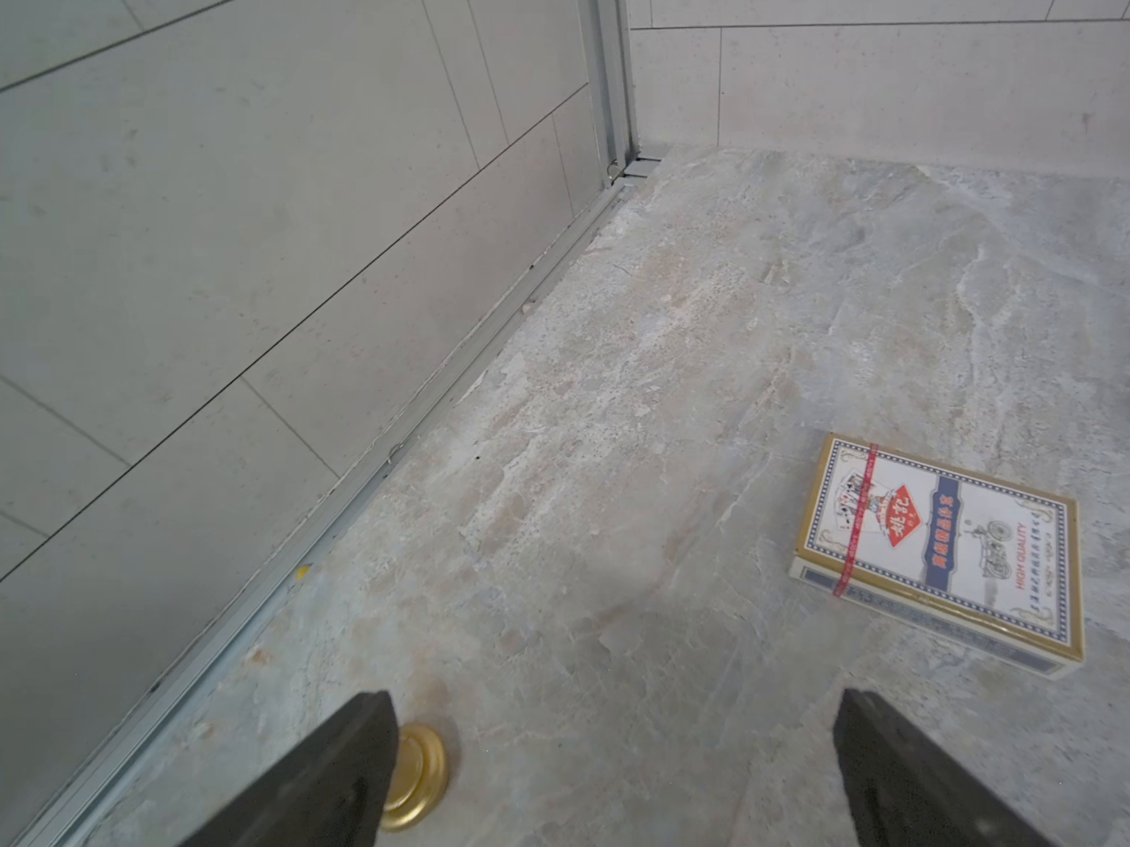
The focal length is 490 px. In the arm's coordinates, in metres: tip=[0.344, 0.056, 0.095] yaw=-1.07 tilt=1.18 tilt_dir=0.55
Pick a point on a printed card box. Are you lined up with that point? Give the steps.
Printed card box: pixel (968, 543)
Spot straight below the gripper: (653, 775)
Gap right in the image ≈ 0.115 m
Gap up in the image ≈ 0.058 m
Image right, in the arm's axes = (cos(yaw), sin(yaw)) = (cos(-1.07), sin(-1.07)) = (0.480, -0.877)
Image up, in the arm's axes = (-sin(yaw), cos(yaw)) = (0.877, 0.480)
Move = gap right × image right + gap up × image up = 0.115 × (0.480, -0.877) + 0.058 × (0.877, 0.480) = (0.106, -0.073) m
New position = tip + move = (0.344, 0.056) + (0.106, -0.073) = (0.450, -0.017) m
Distance to move = √(0.106² + (-0.073)²) = 0.129 m
Lined up (within 0.02 m)? 0.129 ≥ 0.02, so no
